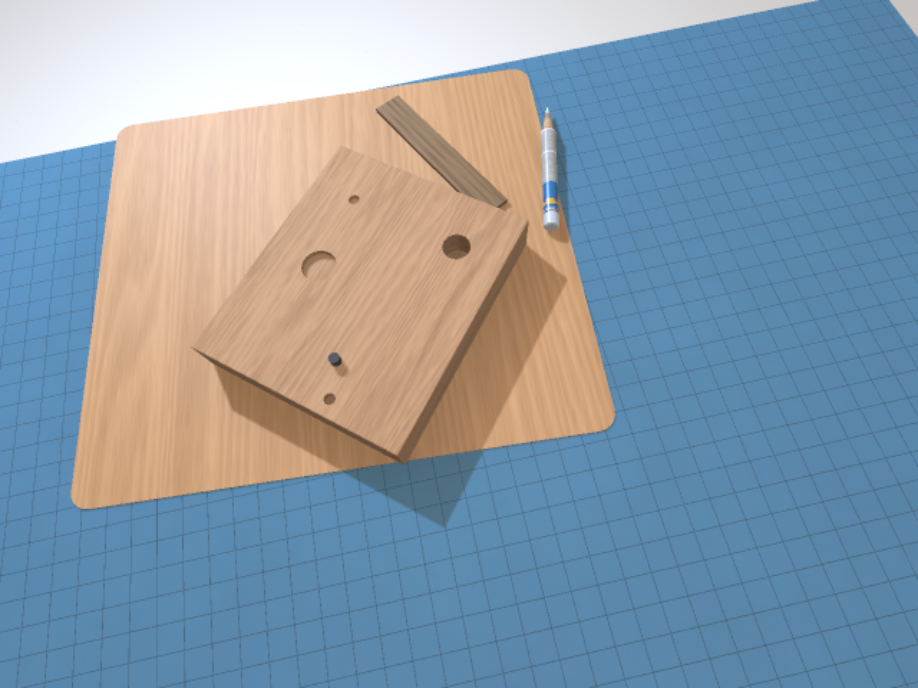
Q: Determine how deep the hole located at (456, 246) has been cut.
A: roughly 0.02m
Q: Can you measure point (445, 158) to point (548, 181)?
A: roughly 0.08m
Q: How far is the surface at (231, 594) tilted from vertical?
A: roughly 90°
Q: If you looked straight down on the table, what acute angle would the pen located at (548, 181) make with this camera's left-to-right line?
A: roughly 88°
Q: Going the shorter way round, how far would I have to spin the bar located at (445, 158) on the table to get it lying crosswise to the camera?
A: roughly 51°
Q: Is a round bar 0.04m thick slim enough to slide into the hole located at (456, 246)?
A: no
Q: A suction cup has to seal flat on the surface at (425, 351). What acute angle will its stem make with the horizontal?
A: roughly 90°
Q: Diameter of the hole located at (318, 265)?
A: roughly 0.02m
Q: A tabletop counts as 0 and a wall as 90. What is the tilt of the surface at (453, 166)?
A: roughly 0°
